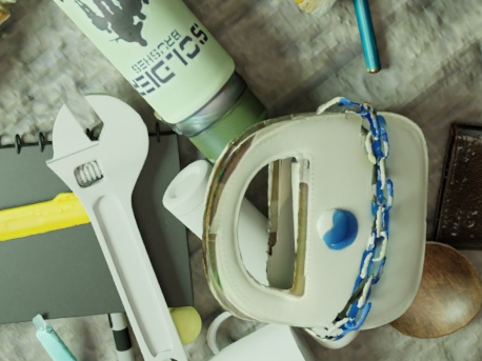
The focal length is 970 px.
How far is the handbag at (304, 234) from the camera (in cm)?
79.1
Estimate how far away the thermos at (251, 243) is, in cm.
86.4
